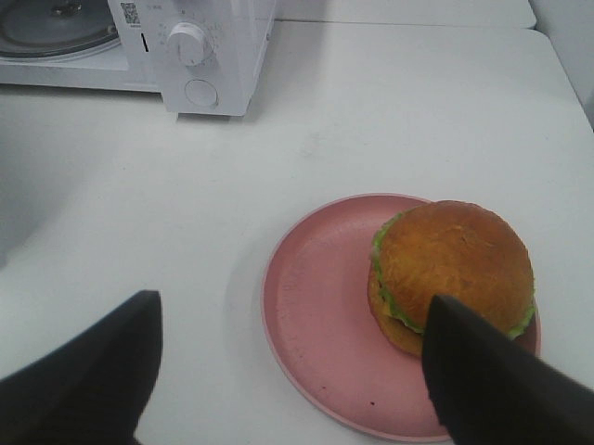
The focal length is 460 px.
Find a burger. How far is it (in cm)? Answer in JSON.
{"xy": [451, 273], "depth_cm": 27.6}
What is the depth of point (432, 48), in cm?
62.4
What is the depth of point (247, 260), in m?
0.410
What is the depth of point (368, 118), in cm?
53.3
